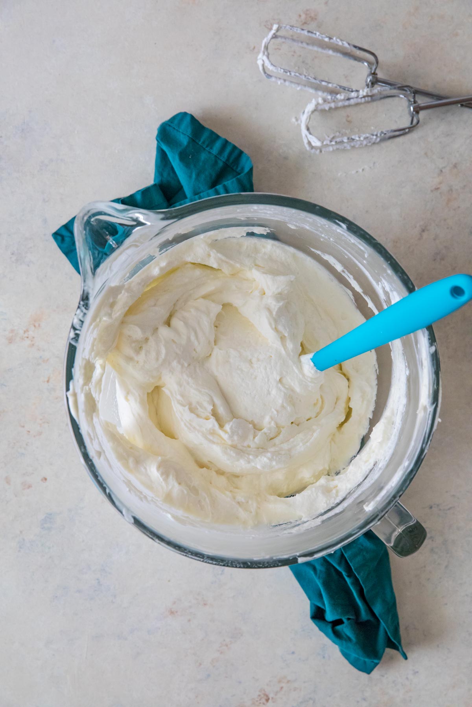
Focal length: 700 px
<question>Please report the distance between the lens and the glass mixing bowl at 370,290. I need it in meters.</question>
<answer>Approx. 0.467 meters</answer>
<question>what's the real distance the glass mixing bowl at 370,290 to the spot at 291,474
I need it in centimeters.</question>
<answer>Approx. 13.5 centimeters</answer>
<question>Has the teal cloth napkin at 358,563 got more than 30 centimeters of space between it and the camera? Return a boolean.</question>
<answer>True</answer>
